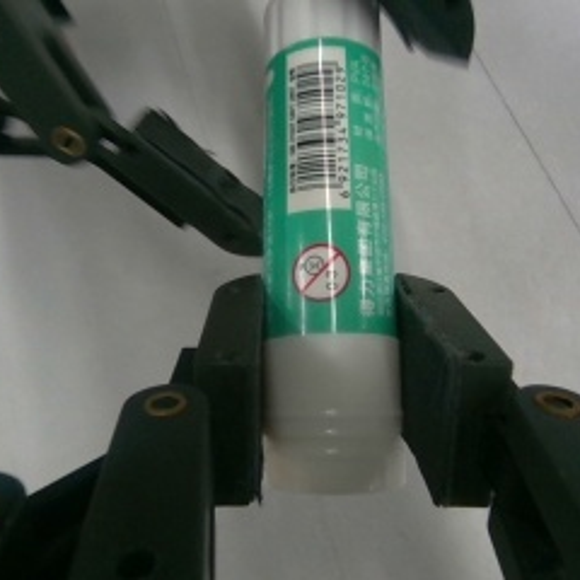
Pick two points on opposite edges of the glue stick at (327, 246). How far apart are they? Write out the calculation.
True size ≈ 2.0 cm
Endpoints: (266, 247), (389, 245)
Apparent size = √((389 − 266)² + (247 − 245)²) = 123 px
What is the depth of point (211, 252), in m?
0.169
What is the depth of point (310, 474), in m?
0.075
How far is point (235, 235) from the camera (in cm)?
12.5
